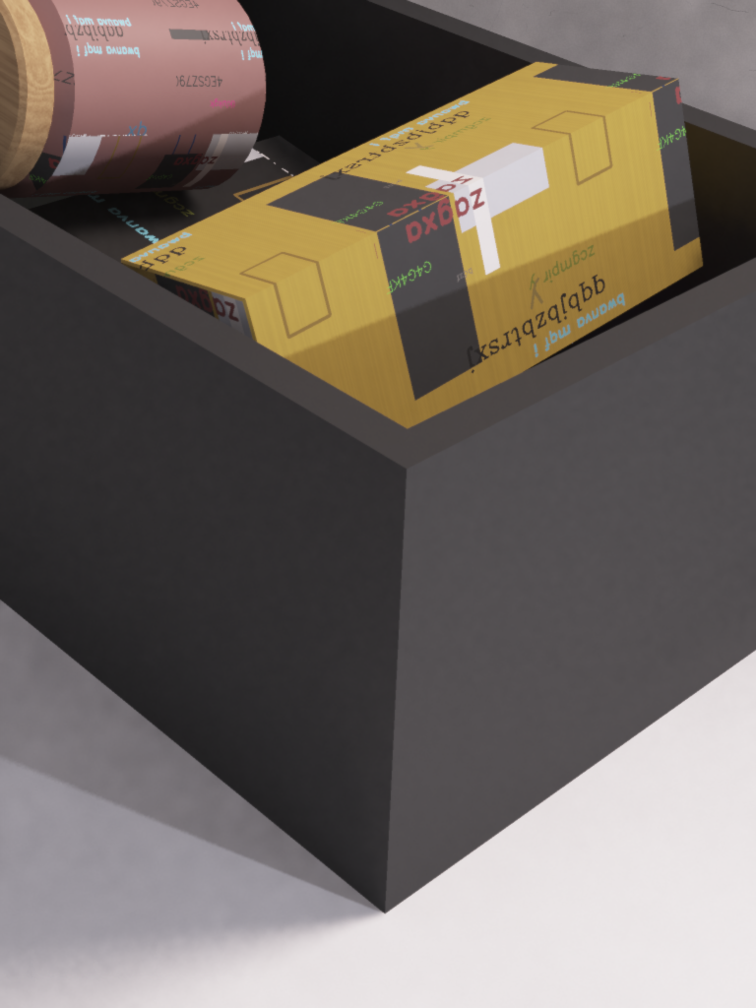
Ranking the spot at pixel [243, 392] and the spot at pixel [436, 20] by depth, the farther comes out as the spot at pixel [436, 20].
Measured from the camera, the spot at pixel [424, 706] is 20.3 in away.
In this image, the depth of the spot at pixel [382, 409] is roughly 22.4 in.
